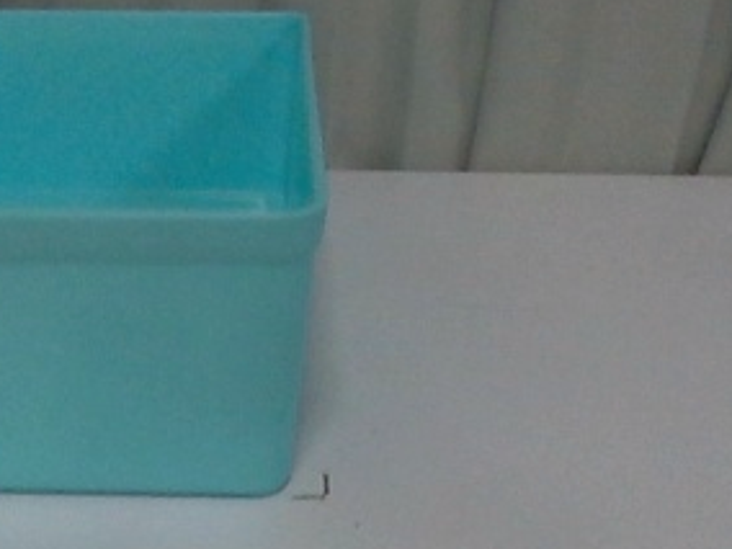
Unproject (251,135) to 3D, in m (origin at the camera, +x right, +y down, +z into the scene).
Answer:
(-0.066, -0.078, 0.598)

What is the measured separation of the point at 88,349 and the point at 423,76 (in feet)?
1.233

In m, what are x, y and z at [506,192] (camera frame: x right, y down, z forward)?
(0.088, -0.051, 0.690)

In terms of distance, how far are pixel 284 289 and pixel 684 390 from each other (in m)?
0.239

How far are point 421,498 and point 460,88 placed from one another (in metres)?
0.342

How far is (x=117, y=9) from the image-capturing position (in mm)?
613

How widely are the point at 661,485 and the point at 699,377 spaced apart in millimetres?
106

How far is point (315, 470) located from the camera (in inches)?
14.87

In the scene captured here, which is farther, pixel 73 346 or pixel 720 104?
pixel 720 104

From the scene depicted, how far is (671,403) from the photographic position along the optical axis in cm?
46.0

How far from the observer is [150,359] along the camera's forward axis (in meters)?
0.319

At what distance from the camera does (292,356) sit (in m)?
0.324

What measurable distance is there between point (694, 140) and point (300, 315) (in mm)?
442

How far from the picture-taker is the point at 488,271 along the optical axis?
58.0 cm

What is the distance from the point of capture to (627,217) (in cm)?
66.5

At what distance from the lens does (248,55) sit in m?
0.578

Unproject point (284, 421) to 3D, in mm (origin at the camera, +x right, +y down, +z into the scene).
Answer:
(-27, 49, 339)

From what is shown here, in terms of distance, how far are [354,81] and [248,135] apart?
0.085 meters

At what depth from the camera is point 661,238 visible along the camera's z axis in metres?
0.640
